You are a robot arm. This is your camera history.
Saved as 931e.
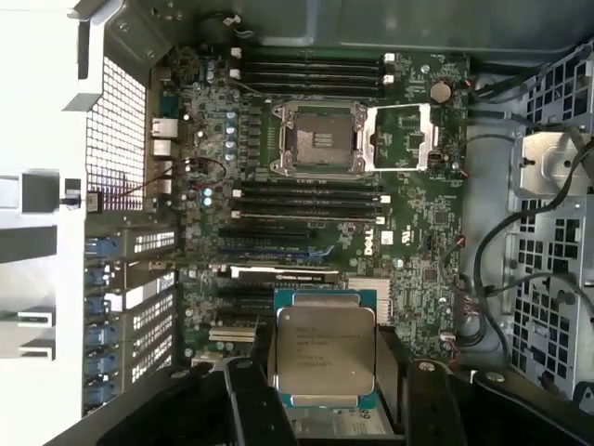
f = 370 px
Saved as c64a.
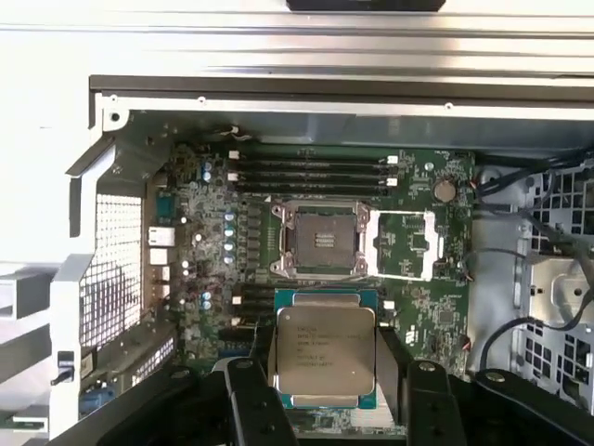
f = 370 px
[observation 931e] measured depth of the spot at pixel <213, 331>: 36 cm
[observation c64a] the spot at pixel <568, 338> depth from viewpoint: 31 cm
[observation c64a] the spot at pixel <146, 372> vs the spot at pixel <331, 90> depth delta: 9 cm
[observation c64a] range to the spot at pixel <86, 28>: 20 cm
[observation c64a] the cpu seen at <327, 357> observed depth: 16 cm
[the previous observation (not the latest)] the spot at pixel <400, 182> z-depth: 37 cm
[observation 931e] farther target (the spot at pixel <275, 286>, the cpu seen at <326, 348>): the spot at pixel <275, 286>
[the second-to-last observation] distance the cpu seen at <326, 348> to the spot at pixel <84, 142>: 18 cm
